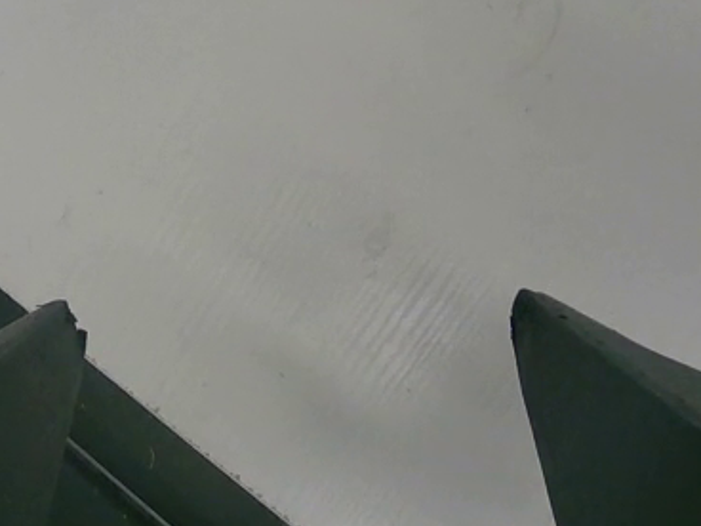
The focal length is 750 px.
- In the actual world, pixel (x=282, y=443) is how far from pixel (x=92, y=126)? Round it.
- ~17 cm.
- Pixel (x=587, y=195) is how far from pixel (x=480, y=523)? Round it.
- ~13 cm.
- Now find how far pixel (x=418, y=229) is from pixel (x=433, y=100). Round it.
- ~6 cm.
